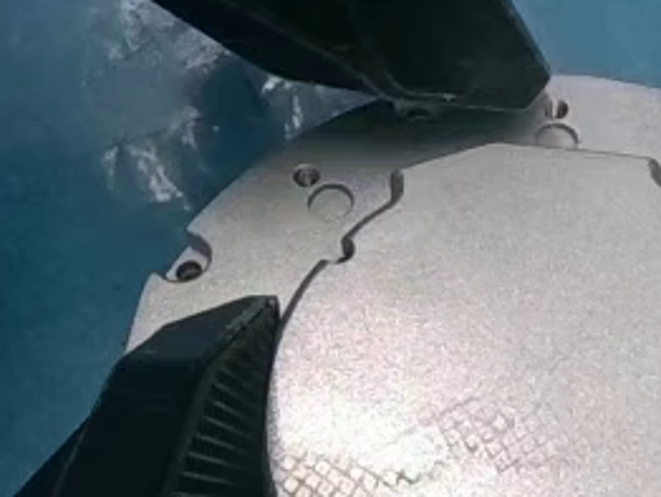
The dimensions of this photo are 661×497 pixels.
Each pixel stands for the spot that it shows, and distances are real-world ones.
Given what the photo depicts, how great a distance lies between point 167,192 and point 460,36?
0.217 ft

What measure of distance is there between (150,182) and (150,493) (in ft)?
0.316

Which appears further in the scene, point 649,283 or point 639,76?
point 639,76

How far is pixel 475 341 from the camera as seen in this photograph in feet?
0.319

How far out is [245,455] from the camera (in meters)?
0.090

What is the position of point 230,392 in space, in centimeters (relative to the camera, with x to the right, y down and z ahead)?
(-0.8, 1.2, 8.8)

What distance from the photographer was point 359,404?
0.095m

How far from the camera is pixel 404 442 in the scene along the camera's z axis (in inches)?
3.64

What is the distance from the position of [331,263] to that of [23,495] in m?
0.042

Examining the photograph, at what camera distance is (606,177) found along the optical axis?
0.347ft

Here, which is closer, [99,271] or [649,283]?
[649,283]

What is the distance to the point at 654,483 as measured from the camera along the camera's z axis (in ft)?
0.288

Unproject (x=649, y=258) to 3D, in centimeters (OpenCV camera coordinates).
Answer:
(3.3, 0.1, 10.0)

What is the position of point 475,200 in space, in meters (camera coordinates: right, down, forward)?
(0.016, -0.005, 0.106)

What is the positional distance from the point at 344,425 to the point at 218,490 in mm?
16

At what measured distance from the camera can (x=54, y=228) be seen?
160 millimetres

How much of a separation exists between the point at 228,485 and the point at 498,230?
0.038 meters

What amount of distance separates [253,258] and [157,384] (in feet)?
0.097

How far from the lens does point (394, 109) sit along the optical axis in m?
0.122

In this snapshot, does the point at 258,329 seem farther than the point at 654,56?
No

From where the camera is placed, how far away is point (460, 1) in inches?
4.18
